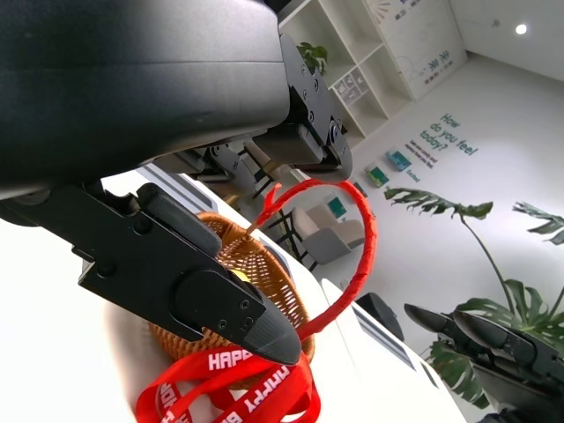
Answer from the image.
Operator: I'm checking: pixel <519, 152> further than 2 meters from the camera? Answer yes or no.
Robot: yes
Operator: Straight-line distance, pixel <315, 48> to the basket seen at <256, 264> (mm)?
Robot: 4051 millimeters
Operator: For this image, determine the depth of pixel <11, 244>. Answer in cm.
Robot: 26 centimeters
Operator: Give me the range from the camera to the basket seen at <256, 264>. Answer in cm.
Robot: 45 centimeters
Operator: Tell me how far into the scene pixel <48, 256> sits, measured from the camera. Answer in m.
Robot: 0.28 meters
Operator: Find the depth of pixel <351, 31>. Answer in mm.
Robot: 3840 millimeters
